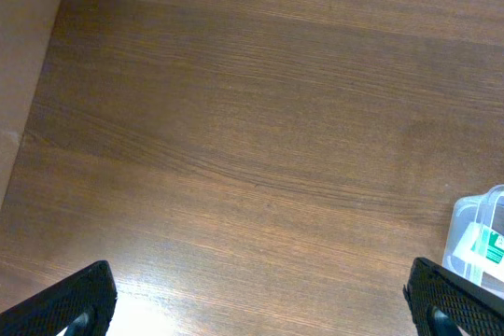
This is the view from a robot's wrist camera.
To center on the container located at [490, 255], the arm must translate right.
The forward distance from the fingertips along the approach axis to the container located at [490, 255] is 22 cm.
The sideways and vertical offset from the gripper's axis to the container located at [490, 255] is 28 cm to the right and 19 cm down.
